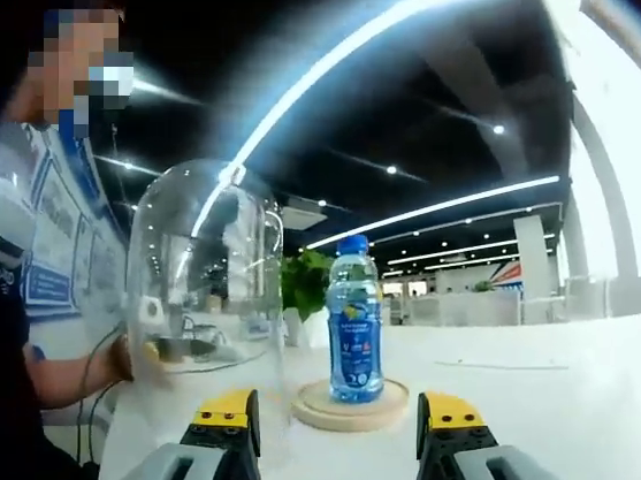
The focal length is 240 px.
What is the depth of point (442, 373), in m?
0.395
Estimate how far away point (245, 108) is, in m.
1.982
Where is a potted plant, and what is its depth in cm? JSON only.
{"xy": [304, 274], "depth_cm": 70.2}
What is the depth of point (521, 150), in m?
2.343
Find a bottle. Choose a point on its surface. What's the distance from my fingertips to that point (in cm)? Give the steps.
Where the fingertips would meet: pixel (358, 376), depth ~ 12.8 cm
Bottle: pixel (353, 298), depth ~ 27.5 cm
Ahead = object depth - fingertip depth = 27.5 - 12.8 = 14.7 cm
Right of the fingertips ~ 0.6 cm
Down from the fingertips ~ -3.1 cm
Distance = sqrt(ahead**2 + right**2 + down**2) = sqrt(14.7**2 + 0.6**2 + (-3.1)**2) = 15.0 cm
